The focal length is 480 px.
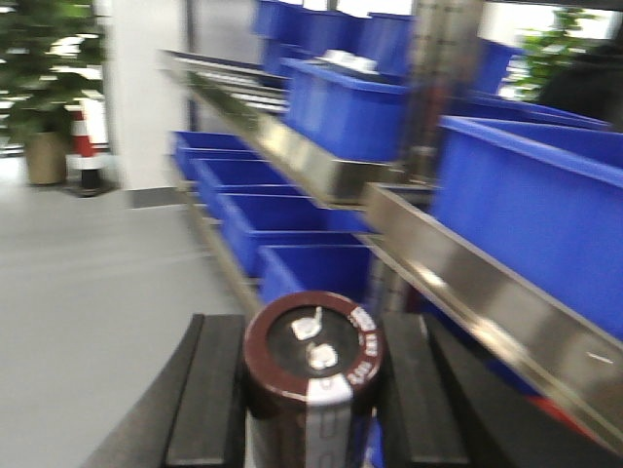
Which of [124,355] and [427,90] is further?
[124,355]

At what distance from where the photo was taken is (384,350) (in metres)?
0.102

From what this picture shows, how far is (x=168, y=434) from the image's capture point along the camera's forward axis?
0.254 feet

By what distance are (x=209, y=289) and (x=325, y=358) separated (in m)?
2.069

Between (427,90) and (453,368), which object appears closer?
(453,368)

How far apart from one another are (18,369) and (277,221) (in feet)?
3.333

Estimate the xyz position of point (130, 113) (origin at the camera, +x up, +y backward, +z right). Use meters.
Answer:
(0.573, -2.656, -0.986)

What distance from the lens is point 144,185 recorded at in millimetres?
2817

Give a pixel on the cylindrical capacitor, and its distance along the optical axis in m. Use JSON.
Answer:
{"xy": [311, 366], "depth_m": 0.099}

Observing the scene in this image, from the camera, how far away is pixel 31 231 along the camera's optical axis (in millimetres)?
2504

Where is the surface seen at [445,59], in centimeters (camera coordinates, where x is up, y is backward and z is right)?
(26.9, -82.5, 22.8)

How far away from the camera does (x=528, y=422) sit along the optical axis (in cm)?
7.5

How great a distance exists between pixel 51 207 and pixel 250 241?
70.40 inches

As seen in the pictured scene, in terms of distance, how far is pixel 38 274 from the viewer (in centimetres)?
214.3

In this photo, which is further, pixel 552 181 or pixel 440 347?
pixel 552 181

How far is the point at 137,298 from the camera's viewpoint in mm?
2015

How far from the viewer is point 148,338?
1794 mm

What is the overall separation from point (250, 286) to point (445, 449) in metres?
1.484
